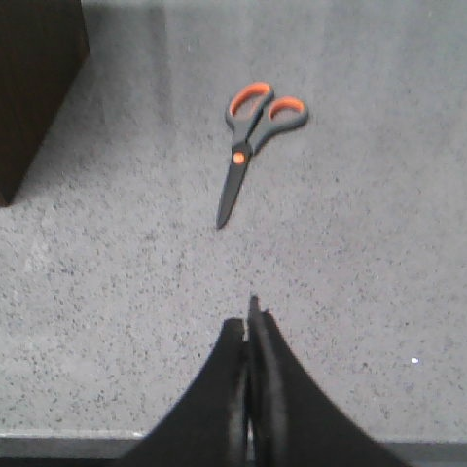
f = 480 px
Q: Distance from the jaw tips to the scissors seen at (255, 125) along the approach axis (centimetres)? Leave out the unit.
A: 35.9
